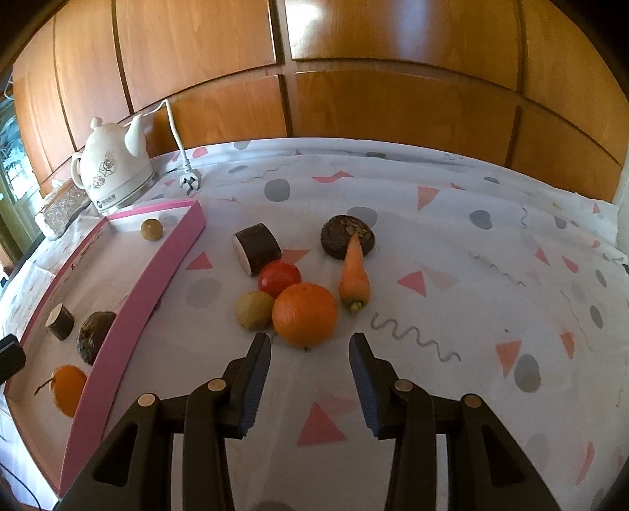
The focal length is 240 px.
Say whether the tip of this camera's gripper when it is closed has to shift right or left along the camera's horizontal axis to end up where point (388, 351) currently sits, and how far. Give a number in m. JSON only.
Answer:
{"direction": "right", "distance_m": 0.049}

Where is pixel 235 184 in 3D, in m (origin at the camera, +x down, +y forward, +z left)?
(-0.110, 0.277, 0.092)

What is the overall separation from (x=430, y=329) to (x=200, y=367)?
15.6 centimetres

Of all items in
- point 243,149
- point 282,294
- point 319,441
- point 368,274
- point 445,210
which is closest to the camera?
point 319,441

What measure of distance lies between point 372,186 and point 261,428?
0.773 feet

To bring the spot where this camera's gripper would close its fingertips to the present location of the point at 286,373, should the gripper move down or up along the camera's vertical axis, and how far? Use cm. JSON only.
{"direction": "down", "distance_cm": 2.3}

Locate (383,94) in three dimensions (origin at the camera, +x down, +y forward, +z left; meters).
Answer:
(-0.271, 0.279, -0.112)

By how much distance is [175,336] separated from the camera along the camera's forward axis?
153mm

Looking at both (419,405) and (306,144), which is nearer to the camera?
(419,405)

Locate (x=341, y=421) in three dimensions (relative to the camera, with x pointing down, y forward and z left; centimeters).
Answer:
(8.1, 11.3, -1.7)

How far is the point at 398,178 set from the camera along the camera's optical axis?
0.27 metres

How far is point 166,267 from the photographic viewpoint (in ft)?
0.59

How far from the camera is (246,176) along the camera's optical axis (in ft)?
1.05

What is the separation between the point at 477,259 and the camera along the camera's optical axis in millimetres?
185

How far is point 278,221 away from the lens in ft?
0.78

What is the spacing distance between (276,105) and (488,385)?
0.45 m

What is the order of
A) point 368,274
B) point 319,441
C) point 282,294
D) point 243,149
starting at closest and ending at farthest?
point 319,441 < point 282,294 < point 368,274 < point 243,149

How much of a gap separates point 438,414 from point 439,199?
221mm

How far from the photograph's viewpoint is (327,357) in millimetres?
141

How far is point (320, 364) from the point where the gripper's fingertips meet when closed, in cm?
2.1

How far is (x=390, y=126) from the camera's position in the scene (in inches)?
12.37

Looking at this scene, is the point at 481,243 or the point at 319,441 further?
the point at 481,243

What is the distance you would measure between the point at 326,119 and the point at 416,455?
0.41m

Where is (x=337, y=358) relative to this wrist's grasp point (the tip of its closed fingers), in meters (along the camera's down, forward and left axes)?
(0.015, 0.012, -0.016)

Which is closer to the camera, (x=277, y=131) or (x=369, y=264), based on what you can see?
(x=369, y=264)

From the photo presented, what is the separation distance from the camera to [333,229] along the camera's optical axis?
0.641ft

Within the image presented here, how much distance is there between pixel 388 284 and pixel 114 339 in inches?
8.07
